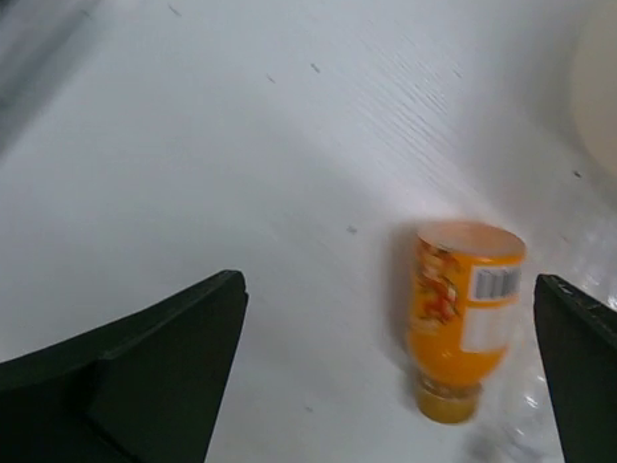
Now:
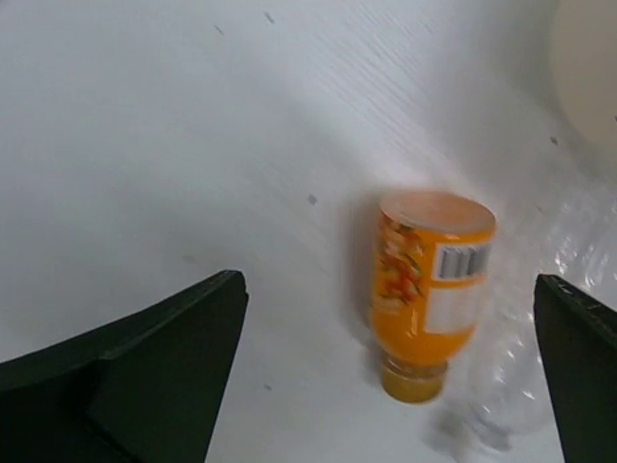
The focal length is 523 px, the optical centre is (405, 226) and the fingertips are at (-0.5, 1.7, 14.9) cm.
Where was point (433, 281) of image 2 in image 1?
[469, 301]
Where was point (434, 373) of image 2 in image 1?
[469, 393]
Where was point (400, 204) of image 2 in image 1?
[436, 233]
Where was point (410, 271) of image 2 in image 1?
[447, 292]
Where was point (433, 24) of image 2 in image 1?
[461, 69]
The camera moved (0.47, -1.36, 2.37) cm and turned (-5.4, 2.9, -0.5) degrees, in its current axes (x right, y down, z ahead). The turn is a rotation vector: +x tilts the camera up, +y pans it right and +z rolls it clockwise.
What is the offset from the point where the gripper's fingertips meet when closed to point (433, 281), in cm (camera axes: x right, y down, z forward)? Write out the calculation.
Same point in image 1: (469, 301)
Lens distortion: small
With the camera's turn undone = (469, 301) rotated by (5.4, -2.9, 0.5) degrees = (441, 251)
Disparity in y = 251 - 281 = -30 px
Pixels from centre = 251 - 226 = 25 px
Depth = (focal length * move down - pixels from centre * move ahead) / disparity = (523 * (-1.36) - 25 * 2.37) / (-30) = (-711.28 - 59.25) / (-30) = -770.53 / (-30) = 25.7 cm
Right of the camera = (x - centre x) * depth / focal length = (433 - 405) * 25.7 / 523 = 1.4 cm
Down from the camera = (y - centre y) * depth / focal length = (281 - 226) * 25.7 / 523 = 2.7 cm
From the fingertips = (right, down, depth) - fingertips = (1.4, 2.7, 25.7) - (-0.5, 1.7, 14.9) = (1.9, 1.0, 10.8) cm
Would closing now pinch that exact spot? no
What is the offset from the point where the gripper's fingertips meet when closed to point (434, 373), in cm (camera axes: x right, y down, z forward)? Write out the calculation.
Same point in image 1: (469, 393)
Lens distortion: small
With the camera's turn undone = (469, 393) rotated by (5.4, -2.9, 0.5) degrees = (440, 340)
Disparity in y = 340 - 373 = -33 px
Pixels from centre = 340 - 226 = 114 px
Depth = (focal length * move down - pixels from centre * move ahead) / disparity = (523 * (-1.36) - 114 * 2.37) / (-33) = (-711.28 - 270.18) / (-33) = -981.46 / (-33) = 29.7 cm
Right of the camera = (x - centre x) * depth / focal length = (434 - 405) * 29.7 / 523 = 1.6 cm
Down from the camera = (y - centre y) * depth / focal length = (373 - 226) * 29.7 / 523 = 8.3 cm
From the fingertips = (right, down, depth) - fingertips = (1.6, 8.3, 29.7) - (-0.5, 1.7, 14.9) = (2.1, 6.6, 14.8) cm
Would closing now pinch that exact spot? no
